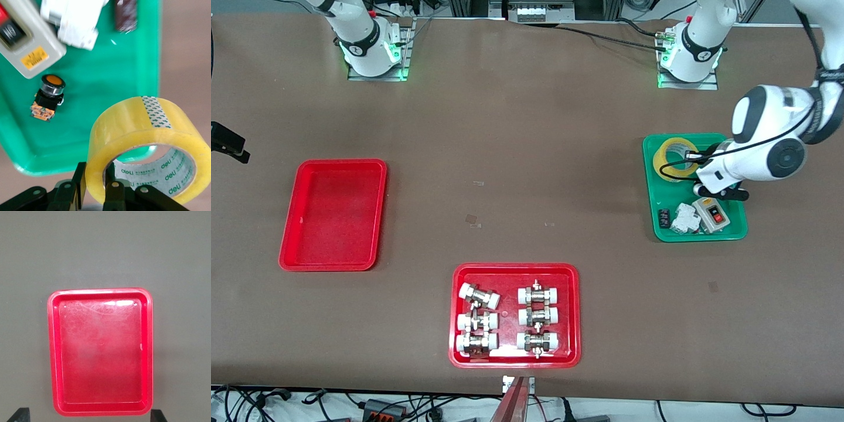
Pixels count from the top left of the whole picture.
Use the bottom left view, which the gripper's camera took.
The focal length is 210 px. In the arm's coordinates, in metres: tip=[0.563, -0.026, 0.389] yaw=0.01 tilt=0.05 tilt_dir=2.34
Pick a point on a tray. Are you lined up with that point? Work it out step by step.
Tray: pixel (100, 352)
Spot straight below the gripper: (105, 349)
Offset right in the image ≈ -0.012 m
Offset up in the image ≈ -0.009 m
Image right, in the arm's axes = (cos(yaw), sin(yaw)) = (cos(0.01), sin(0.01)) = (1.000, 0.010)
Image up, in the arm's axes = (-sin(yaw), cos(yaw)) = (-0.010, 1.000)
Move = offset right × image right + offset up × image up = -0.012 × (1.000, 0.010) + (-0.009) × (-0.010, 1.000) = (-0.012, -0.009) m
Target = tip + move = (0.563, -0.026) + (-0.012, -0.009) = (0.551, -0.035) m
Distance to move = √((-0.012)² + (-0.009)²) = 0.015 m
Lined up (within 0.02 m)? 0.015 < 0.02, so yes
